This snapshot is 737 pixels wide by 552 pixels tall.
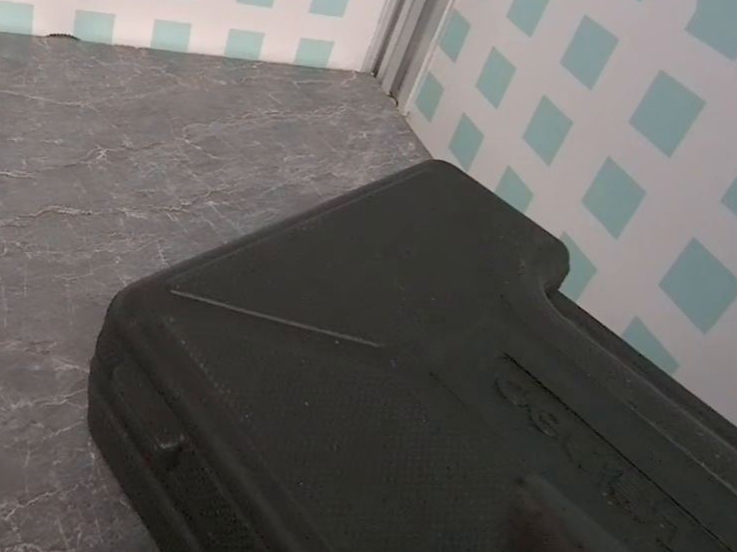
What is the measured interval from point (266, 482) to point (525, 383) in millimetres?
97

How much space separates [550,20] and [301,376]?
327mm

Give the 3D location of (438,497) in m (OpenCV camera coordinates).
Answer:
(0.014, 0.052, 0.197)

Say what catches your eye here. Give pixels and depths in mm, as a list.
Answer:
- black case [530,404]: 236 mm

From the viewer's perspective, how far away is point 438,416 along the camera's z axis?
218mm

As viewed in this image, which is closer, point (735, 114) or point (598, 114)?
point (735, 114)

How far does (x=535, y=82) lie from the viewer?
46.3 cm

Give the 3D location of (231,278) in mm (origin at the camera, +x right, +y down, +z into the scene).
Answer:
(-46, 1, 224)

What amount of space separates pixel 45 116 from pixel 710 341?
1.147ft

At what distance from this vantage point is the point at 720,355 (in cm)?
37.2

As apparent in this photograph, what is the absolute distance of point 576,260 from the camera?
0.443m

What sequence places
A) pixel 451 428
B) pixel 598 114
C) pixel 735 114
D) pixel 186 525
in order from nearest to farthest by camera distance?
pixel 186 525, pixel 451 428, pixel 735 114, pixel 598 114

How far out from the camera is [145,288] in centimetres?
20.6

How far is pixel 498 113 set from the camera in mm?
494

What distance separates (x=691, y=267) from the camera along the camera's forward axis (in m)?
0.380

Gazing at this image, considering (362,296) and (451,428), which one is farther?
(362,296)

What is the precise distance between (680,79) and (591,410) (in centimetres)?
20.4

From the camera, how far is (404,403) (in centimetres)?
21.6
